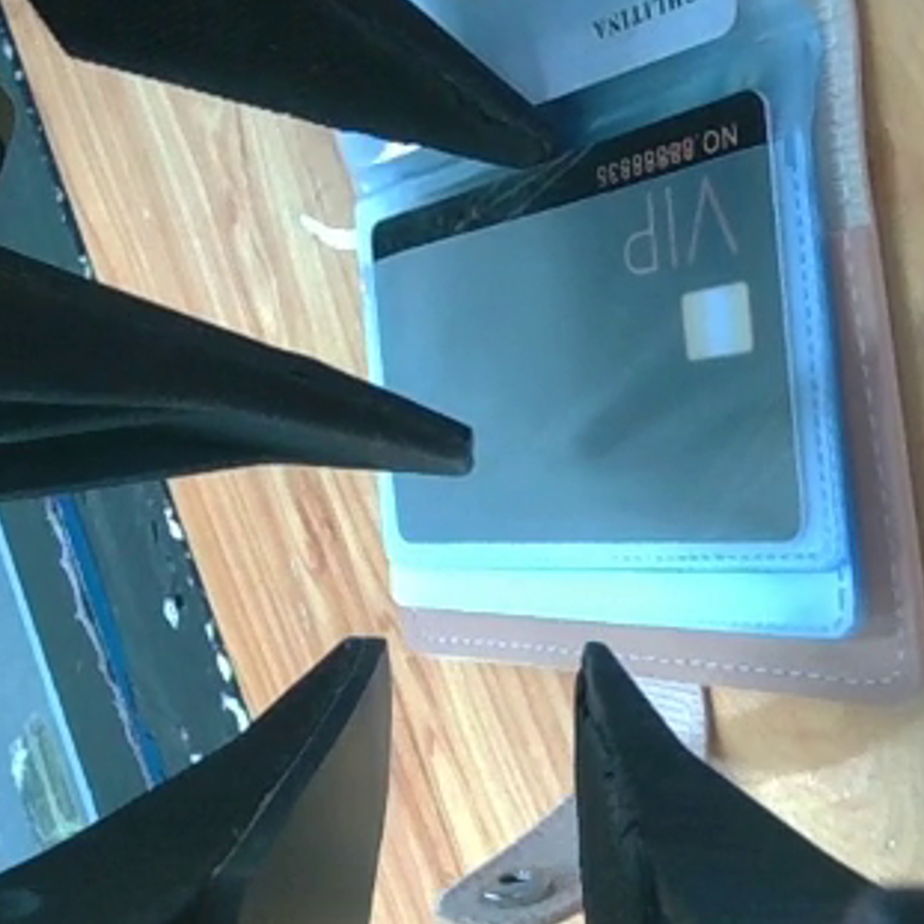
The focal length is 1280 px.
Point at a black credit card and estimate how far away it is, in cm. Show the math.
Pixel: (574, 286)
Edges: (564, 162), (603, 543)
Apparent size = sqrt((603 - 564)**2 + (543 - 162)**2) = 383 px
Physical size ~ 5.3 cm
Depth = focal length * physical size / apparent size = 1280 * 5.3 / 383 = 17.7 cm
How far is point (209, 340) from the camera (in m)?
0.145
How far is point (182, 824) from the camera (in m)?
0.091
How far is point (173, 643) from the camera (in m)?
0.338
